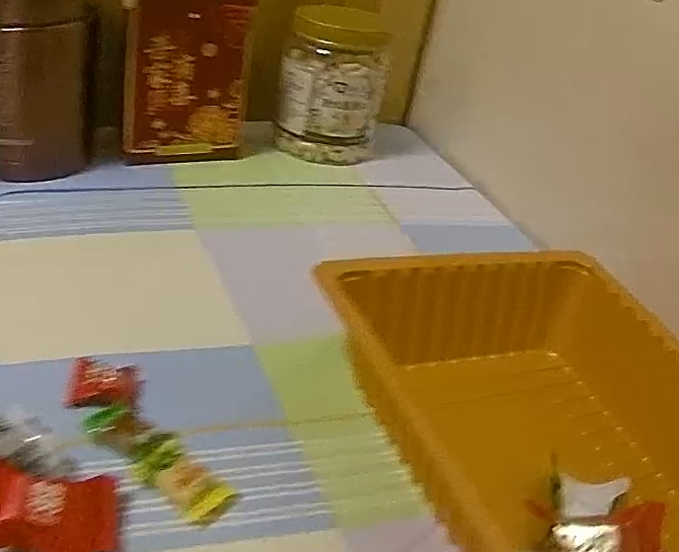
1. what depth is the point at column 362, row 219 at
Approx. 61.9 cm
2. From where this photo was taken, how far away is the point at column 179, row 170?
Approx. 64.1 cm
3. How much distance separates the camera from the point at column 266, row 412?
Approx. 40.3 cm
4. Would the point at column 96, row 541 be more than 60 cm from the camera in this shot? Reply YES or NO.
NO
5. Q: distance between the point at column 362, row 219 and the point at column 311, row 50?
Approx. 16.9 cm
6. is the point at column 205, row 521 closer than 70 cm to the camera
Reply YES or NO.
YES
